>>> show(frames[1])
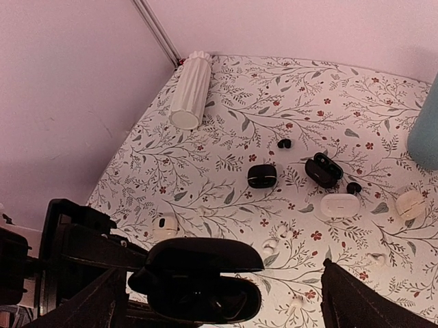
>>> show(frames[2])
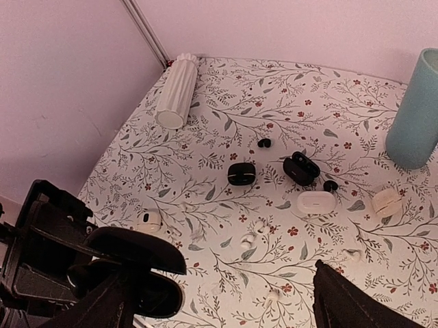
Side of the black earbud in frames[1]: right.
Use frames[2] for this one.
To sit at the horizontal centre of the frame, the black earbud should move left.
